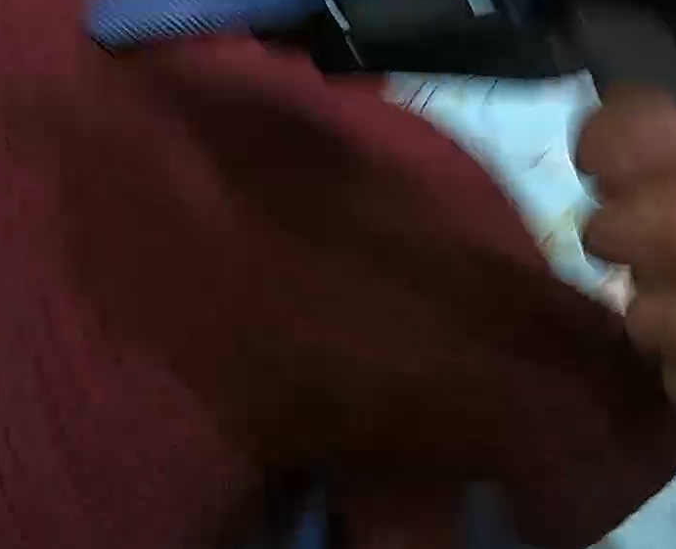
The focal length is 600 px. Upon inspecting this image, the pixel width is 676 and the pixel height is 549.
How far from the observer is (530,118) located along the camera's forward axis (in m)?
0.428

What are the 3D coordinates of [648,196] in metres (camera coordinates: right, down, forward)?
(0.063, -0.017, 0.111)

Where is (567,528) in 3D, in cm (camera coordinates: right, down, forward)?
(6.5, 7.1, 15.1)

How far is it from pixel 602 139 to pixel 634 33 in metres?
0.026

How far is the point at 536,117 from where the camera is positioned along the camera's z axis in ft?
1.415

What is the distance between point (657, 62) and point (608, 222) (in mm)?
37

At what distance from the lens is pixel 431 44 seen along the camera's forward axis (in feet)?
0.517

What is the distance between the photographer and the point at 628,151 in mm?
111

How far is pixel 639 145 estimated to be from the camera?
0.109 meters

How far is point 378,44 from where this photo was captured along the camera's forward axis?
15.7 cm

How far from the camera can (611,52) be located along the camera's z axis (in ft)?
0.376

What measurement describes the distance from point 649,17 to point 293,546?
0.127 metres

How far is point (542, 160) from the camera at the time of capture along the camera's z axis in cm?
39.6

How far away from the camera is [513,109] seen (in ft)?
1.409

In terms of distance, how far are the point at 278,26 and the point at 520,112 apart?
0.328 m

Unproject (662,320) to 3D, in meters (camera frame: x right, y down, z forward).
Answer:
(0.069, 0.009, 0.115)
